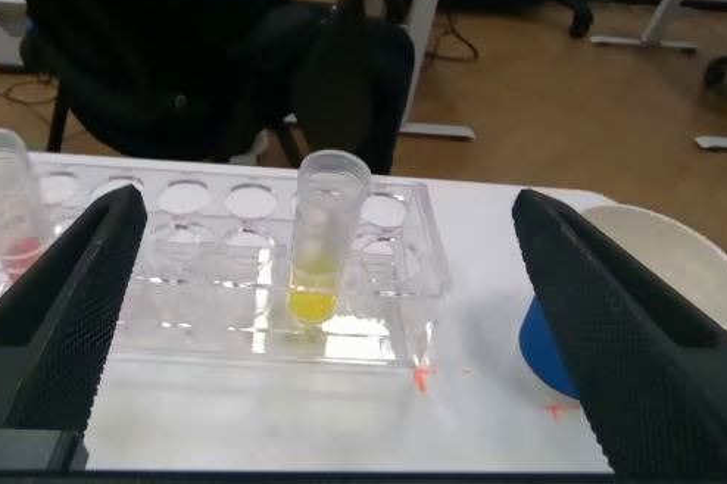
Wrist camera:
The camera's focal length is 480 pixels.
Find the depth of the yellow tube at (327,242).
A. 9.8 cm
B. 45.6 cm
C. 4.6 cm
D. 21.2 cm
D.

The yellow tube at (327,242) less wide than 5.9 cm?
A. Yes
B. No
A.

